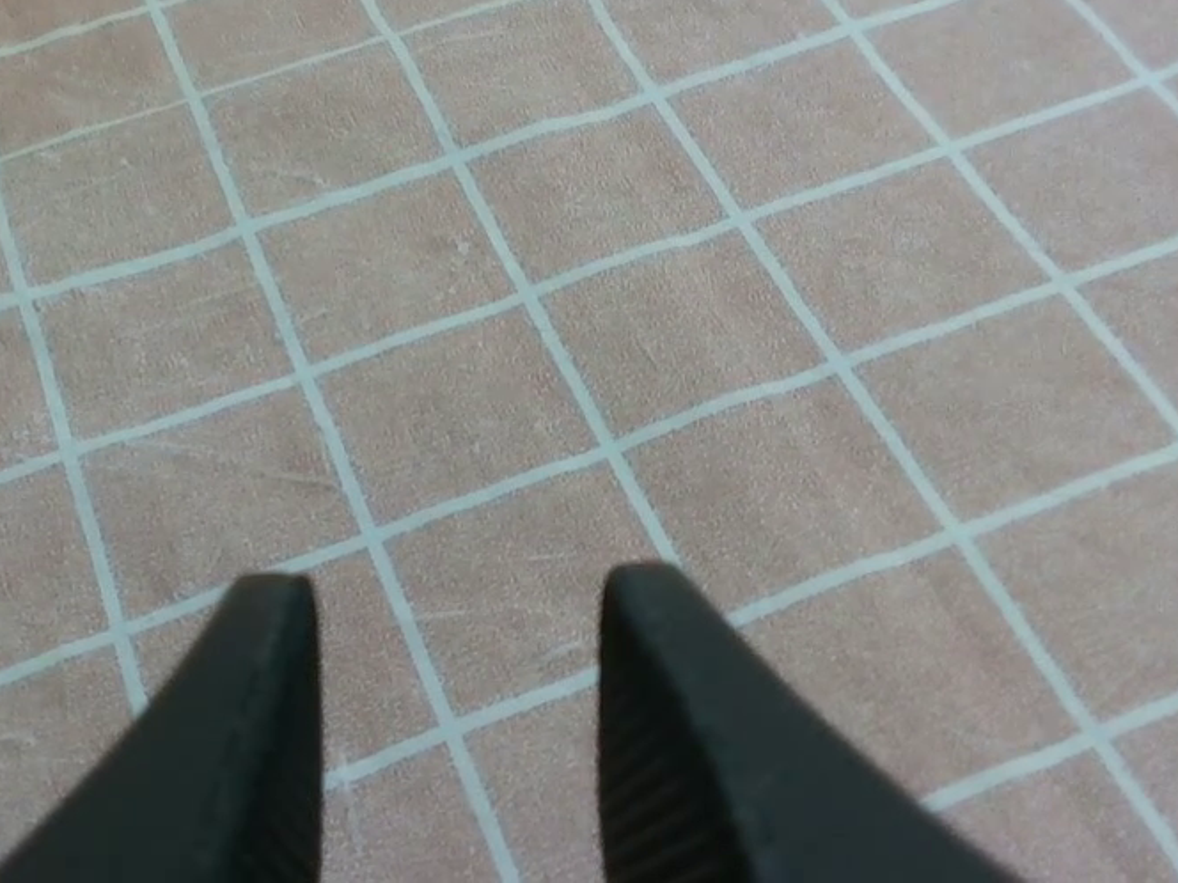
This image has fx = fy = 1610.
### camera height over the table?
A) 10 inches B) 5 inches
A)

